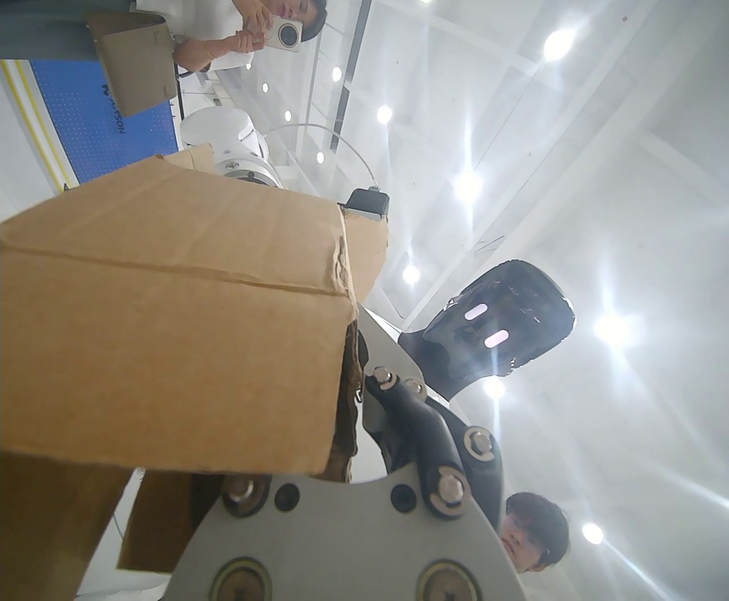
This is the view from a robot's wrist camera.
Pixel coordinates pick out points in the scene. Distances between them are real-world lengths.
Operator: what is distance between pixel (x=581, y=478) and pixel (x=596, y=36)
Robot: 4.56 m.
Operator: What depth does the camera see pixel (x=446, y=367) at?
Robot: 0.45 m.
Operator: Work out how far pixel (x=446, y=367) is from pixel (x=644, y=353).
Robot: 2.93 m.
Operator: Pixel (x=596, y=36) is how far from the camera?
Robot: 2.37 m.
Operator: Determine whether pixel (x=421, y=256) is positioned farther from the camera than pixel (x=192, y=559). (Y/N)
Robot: Y.
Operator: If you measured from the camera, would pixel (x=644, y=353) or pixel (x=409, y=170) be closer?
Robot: Pixel (x=644, y=353).
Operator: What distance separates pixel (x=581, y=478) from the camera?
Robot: 2.67 m.
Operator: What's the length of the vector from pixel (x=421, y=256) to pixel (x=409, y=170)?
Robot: 1.44 m.
